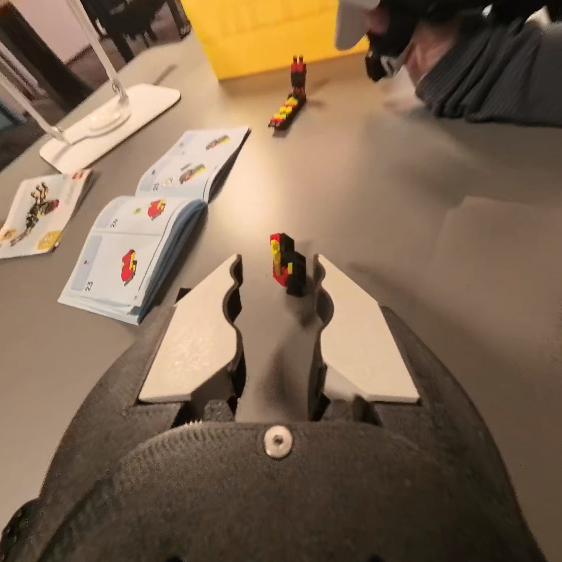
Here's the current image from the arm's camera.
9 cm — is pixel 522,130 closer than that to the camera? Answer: No
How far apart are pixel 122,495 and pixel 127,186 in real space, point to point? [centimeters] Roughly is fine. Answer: 34 cm or so.
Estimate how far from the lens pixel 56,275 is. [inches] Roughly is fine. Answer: Estimated at 10 in.
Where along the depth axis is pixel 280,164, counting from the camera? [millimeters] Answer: 256 mm.
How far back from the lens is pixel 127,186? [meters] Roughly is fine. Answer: About 0.30 m from the camera.
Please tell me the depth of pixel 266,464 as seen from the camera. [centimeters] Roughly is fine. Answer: Roughly 5 cm from the viewpoint.
